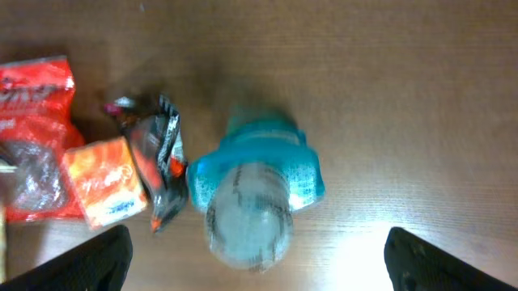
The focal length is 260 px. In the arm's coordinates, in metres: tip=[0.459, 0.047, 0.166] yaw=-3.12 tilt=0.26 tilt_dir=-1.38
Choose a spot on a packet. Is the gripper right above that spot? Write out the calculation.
Packet: at (38, 132)
Going straight down, the gripper lands at: (256, 241)
Offset right in the image ≈ -0.204 m
Offset up in the image ≈ 0.021 m
Image right, in the arm's axes = (cos(yaw), sin(yaw)) = (cos(-3.12), sin(-3.12)) = (-1.000, -0.022)
Image up, in the arm's axes = (-sin(yaw), cos(yaw)) = (0.022, -1.000)
Move = offset right × image right + offset up × image up = -0.204 × (-1.000, -0.022) + 0.021 × (0.022, -1.000) = (0.204, -0.017) m
Target = tip + move = (0.459, 0.047) + (0.204, -0.017) = (0.663, 0.030) m
Distance to move = √(0.204² + (-0.017)²) = 0.205 m
Lined up (within 0.02 m)? 0.205 ≥ 0.02, so no
